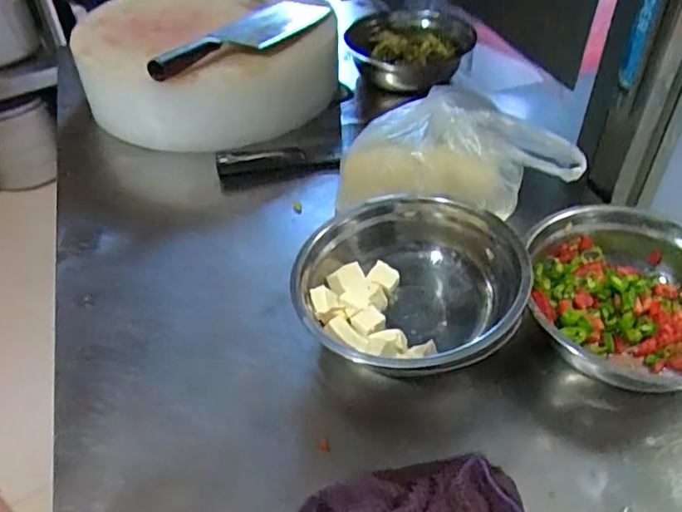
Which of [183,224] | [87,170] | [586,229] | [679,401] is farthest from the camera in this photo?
[87,170]

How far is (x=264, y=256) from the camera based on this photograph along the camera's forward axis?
0.639m

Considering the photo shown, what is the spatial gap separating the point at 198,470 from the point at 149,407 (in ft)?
0.254

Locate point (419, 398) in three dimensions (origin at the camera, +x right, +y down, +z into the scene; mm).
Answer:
(70, 127, 526)

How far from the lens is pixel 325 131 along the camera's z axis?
77.6cm

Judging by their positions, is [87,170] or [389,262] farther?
[87,170]

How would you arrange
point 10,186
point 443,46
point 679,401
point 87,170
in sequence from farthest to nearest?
point 10,186, point 443,46, point 87,170, point 679,401

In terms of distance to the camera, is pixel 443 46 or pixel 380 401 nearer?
pixel 380 401

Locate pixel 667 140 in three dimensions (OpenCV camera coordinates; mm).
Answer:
(359, -127, 648)

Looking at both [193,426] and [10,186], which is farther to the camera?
[10,186]

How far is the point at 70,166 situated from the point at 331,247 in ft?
1.574

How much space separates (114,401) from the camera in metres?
0.510

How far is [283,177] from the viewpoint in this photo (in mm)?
753

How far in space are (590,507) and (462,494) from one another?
0.098m

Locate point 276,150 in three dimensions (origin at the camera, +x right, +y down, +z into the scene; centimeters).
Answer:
(-8.1, -13.3, 73.6)

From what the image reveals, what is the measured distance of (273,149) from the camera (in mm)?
740

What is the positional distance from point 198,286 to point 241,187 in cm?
18.4

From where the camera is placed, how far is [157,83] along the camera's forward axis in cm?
73.5

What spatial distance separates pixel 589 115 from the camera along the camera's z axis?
2.268 ft

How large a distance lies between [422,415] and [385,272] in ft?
0.464

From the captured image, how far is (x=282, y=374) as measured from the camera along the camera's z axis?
52.4 cm

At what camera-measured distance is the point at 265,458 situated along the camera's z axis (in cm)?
47.0

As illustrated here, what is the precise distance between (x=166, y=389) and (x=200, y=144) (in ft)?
1.222
